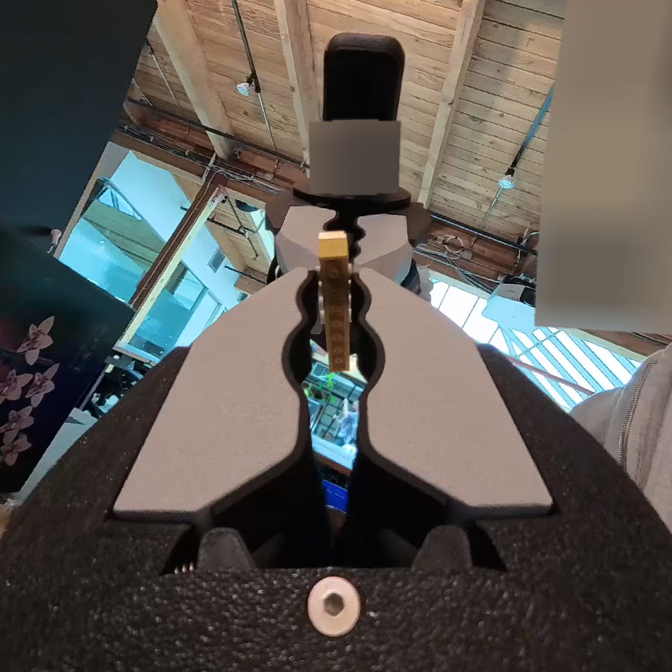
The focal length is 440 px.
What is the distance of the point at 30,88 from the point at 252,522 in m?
0.517

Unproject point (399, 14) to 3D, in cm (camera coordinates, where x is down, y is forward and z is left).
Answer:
(-215.9, 275.1, -42.2)

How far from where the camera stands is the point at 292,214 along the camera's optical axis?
0.737 feet

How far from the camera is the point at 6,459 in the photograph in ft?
1.212

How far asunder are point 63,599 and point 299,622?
3.0cm

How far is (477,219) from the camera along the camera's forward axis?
445.7cm

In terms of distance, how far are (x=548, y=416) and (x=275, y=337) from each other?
0.056 metres

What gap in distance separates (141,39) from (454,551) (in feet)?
2.319

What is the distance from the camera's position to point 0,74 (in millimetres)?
374

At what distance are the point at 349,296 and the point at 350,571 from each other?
84mm

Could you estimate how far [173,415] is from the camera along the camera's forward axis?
0.081 m

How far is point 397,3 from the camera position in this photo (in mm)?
2686

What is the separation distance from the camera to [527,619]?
0.167 ft

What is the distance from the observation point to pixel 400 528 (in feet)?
0.249

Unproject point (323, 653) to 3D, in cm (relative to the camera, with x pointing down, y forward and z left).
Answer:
(3.3, 4.9, 0.1)

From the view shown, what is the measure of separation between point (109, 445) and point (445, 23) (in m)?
3.390

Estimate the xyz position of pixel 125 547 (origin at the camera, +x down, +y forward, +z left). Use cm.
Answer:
(2.8, 6.2, 2.9)

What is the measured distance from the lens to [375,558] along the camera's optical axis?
0.768 ft
